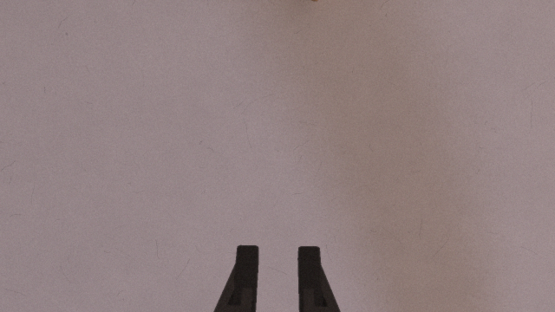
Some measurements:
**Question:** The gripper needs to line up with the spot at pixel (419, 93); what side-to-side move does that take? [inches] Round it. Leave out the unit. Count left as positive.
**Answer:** -4

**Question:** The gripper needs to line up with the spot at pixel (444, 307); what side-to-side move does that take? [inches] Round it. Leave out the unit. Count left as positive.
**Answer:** -6

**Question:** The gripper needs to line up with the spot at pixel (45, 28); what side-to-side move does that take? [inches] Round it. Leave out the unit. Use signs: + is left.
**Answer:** 6

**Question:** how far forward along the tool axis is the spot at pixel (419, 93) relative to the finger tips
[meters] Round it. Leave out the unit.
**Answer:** 0.18

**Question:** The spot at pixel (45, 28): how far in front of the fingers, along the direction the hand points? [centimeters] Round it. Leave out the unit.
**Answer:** 17

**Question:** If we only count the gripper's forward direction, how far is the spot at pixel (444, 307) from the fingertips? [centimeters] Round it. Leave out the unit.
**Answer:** 12

